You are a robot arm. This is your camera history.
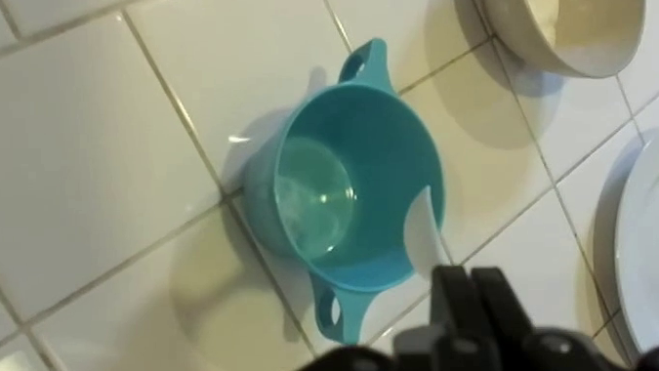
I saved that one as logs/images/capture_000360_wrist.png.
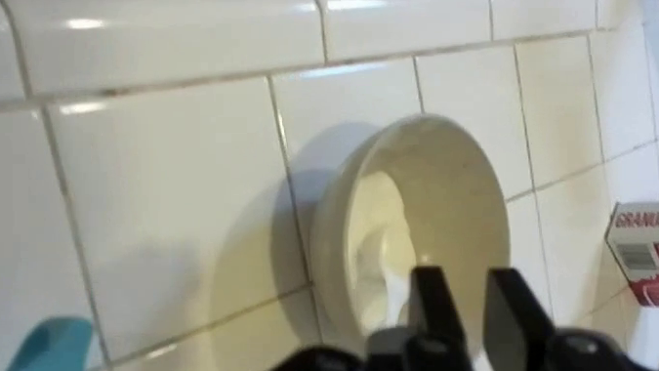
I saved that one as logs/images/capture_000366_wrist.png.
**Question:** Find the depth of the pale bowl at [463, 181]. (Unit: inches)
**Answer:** roughly 14.6 inches

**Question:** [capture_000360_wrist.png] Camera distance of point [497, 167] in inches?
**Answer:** roughly 18.4 inches

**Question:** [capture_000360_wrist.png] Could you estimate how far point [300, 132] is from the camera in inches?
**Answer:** roughly 14.4 inches

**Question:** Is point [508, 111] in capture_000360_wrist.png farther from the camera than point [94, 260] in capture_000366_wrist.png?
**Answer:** yes

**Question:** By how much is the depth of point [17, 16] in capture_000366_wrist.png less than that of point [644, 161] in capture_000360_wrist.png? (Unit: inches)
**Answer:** 10.3 inches

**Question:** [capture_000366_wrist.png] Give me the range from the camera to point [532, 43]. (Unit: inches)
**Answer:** roughly 20.2 inches

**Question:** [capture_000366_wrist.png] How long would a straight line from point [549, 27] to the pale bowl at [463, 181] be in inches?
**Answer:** roughly 8.5 inches

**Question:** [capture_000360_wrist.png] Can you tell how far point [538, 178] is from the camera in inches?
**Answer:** roughly 19.3 inches

